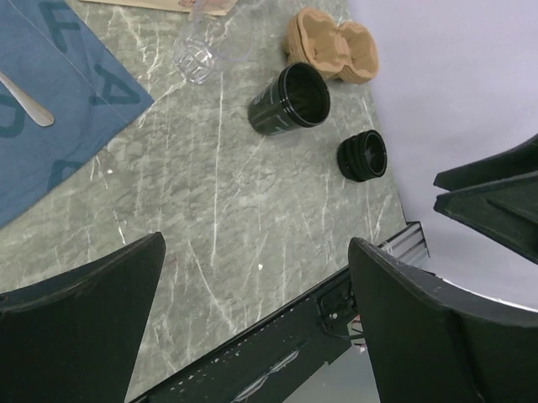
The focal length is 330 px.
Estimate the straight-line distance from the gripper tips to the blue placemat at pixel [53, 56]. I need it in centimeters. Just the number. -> 35.5
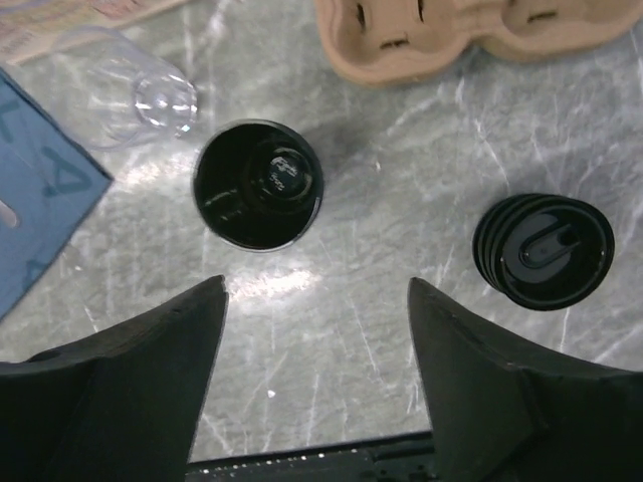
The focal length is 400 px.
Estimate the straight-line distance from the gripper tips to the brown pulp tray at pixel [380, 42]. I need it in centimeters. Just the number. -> 23.4
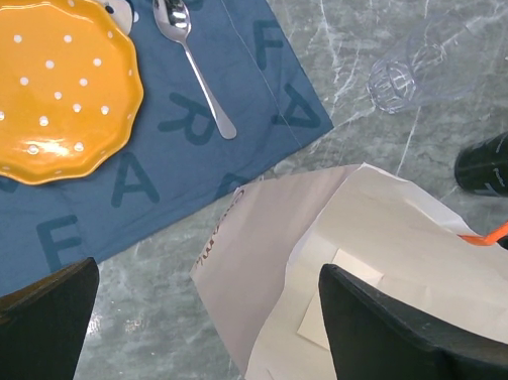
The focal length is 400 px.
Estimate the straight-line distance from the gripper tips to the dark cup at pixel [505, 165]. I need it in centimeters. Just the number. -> 40.7
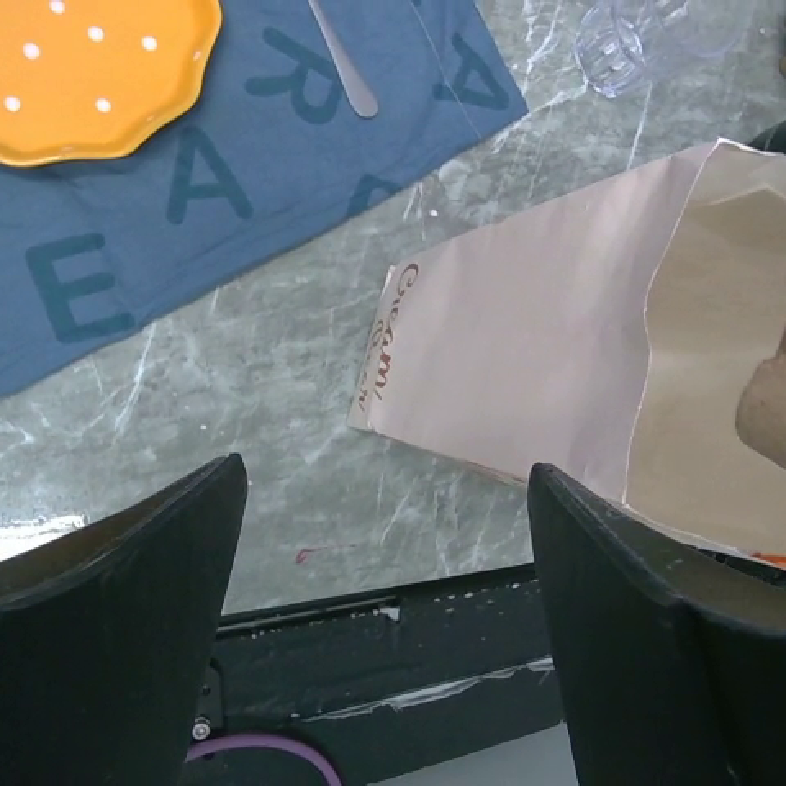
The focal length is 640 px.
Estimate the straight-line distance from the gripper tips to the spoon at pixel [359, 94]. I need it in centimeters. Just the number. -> 34.4
